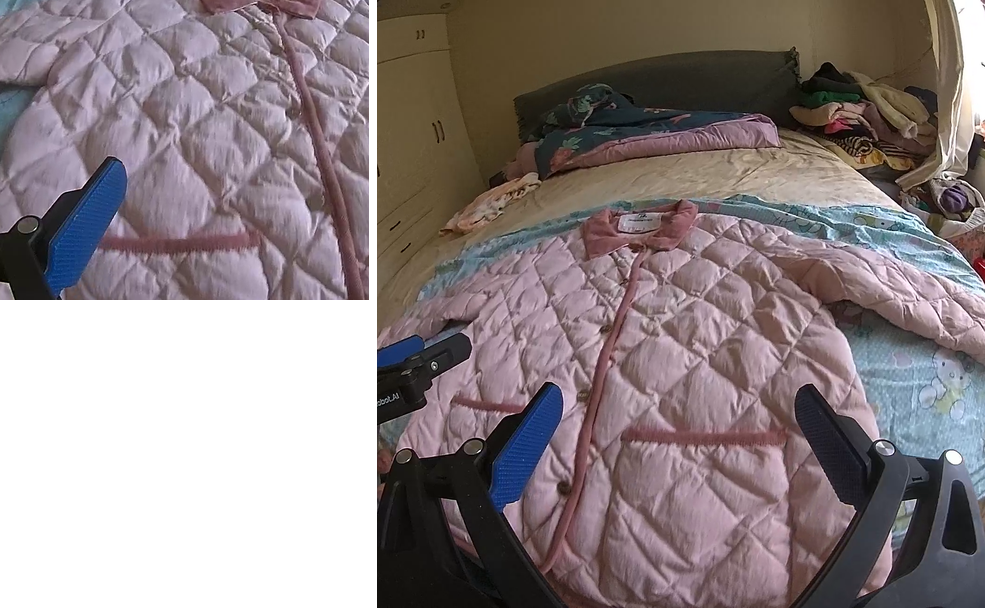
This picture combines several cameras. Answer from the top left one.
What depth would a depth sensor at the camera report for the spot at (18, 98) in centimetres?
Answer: 33.1 cm
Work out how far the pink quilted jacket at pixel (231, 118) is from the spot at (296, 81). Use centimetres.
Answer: 9.6 cm
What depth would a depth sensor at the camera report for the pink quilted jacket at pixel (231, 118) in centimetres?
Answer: 28.5 cm
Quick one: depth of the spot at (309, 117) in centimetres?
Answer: 28.3 cm
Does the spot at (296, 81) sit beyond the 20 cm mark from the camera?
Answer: yes
